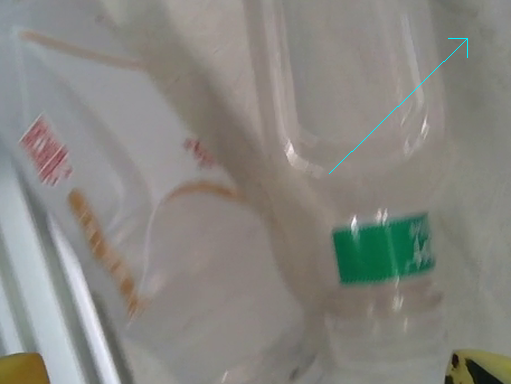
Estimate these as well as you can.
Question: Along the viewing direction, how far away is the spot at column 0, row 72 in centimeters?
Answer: The depth is 15.4cm.

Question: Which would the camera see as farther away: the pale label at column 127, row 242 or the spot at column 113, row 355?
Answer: The spot at column 113, row 355 is further.

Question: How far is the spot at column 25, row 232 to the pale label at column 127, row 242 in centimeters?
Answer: They're about 10.6cm apart.

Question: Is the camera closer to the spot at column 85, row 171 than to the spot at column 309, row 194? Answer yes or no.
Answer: yes

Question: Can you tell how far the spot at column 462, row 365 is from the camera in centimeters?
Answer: 8.7cm or so.

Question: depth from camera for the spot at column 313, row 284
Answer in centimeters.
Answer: Maybe 18.7cm.

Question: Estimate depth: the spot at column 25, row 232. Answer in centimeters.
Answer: I'd say 21.4cm.

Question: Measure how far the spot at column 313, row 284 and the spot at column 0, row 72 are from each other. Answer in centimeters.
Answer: approx 14.6cm

